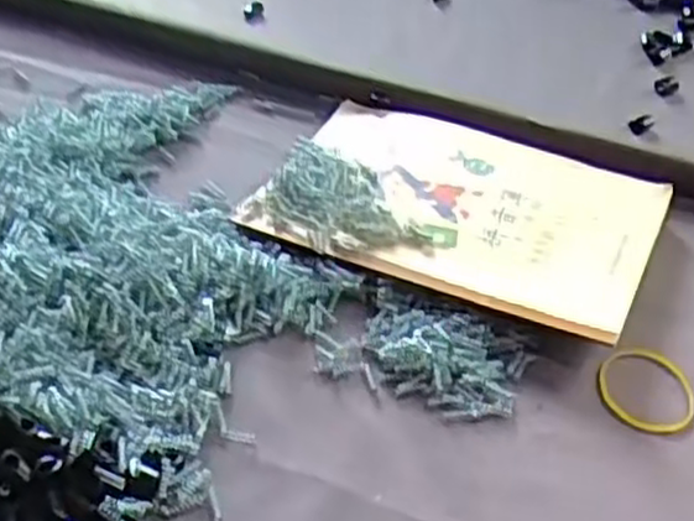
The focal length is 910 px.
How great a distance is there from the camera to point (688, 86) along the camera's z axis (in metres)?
0.60

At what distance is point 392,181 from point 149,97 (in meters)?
0.17

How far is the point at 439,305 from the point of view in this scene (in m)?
0.45

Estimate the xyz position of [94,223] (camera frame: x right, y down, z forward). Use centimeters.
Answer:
(-12.5, -1.8, 45.4)

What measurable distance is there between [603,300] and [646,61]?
27.0cm

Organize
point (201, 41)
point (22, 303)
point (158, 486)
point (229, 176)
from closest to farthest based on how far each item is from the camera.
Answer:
point (158, 486), point (22, 303), point (229, 176), point (201, 41)

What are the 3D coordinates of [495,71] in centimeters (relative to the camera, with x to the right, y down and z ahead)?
(11.8, -15.0, 72.0)

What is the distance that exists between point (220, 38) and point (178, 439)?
34.1 centimetres

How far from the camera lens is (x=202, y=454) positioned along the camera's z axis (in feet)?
1.23

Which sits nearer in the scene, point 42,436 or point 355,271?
point 42,436

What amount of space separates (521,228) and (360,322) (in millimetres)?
110

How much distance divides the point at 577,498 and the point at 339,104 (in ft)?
1.02

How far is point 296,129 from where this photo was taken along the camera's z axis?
1.877 feet

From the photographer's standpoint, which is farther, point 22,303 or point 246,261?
point 246,261

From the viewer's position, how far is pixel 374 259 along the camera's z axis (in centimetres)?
46.5

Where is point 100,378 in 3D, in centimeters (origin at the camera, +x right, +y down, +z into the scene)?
(-10.6, 5.1, 39.4)

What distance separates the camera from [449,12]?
27.62 inches

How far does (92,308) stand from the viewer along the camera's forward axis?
414mm

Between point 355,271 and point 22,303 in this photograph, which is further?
point 355,271

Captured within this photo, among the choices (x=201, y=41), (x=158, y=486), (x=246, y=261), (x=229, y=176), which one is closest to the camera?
(x=158, y=486)

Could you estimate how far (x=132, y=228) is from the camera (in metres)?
0.46

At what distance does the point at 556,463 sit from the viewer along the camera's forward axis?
1.271 ft

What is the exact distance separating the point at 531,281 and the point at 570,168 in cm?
10.2
